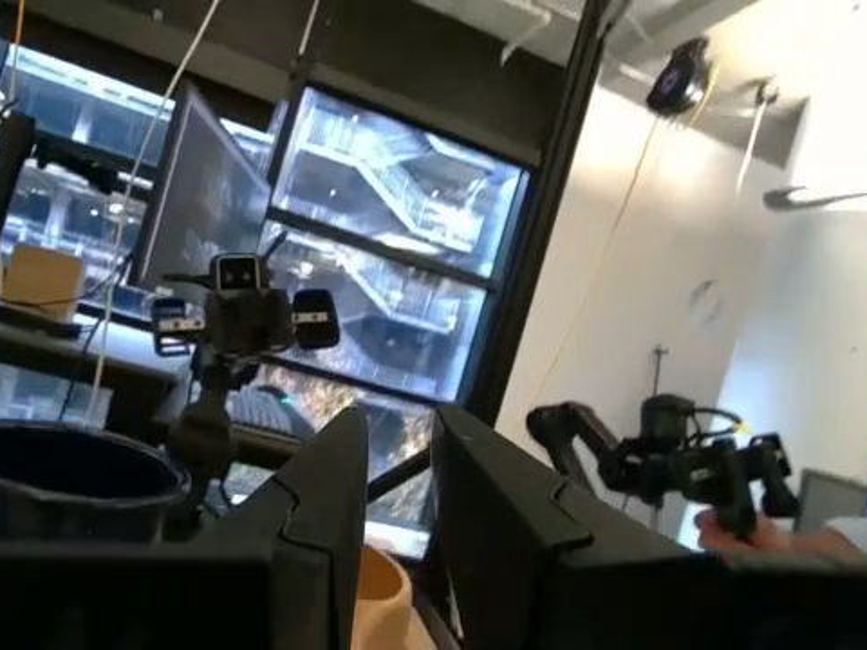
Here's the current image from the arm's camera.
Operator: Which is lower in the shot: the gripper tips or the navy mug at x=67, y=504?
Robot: The navy mug at x=67, y=504
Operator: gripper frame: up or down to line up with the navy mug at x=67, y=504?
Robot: Down
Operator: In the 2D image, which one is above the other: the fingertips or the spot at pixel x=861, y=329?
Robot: The spot at pixel x=861, y=329
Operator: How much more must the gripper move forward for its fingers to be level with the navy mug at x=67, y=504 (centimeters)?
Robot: 8.5 cm
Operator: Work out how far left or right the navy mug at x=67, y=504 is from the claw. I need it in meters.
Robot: Left: 0.115 m
